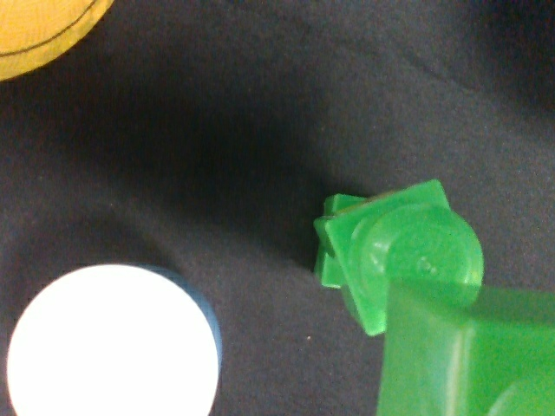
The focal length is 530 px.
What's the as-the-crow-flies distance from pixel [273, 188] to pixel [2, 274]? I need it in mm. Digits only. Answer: 113
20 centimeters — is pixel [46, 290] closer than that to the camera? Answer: yep
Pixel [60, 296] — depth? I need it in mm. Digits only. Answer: 155
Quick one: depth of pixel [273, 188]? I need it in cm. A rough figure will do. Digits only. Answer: 21
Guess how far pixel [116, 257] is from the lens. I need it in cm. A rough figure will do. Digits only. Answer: 21
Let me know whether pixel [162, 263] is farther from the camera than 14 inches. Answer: nope
